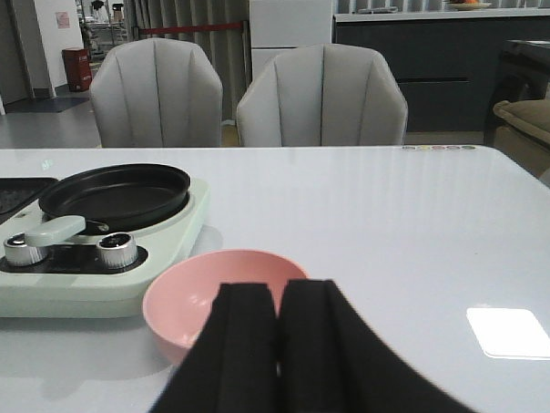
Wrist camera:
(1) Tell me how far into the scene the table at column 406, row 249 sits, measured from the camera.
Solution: 0.521 meters.
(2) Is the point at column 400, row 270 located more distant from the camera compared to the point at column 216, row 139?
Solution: Nope.
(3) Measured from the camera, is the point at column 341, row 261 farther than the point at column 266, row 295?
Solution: Yep.
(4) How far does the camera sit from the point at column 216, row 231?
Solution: 0.575 meters.
